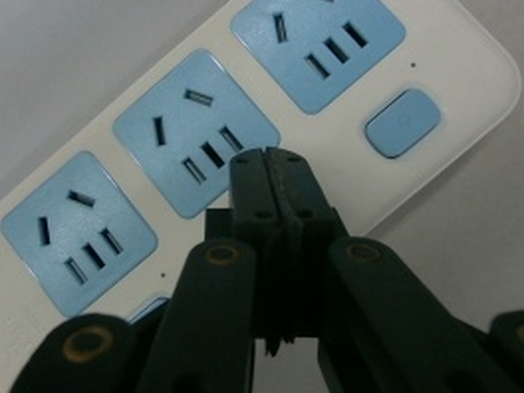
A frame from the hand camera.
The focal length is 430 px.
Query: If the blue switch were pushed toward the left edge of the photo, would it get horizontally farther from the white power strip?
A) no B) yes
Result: A
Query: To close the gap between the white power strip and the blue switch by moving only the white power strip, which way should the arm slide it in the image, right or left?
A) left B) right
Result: B
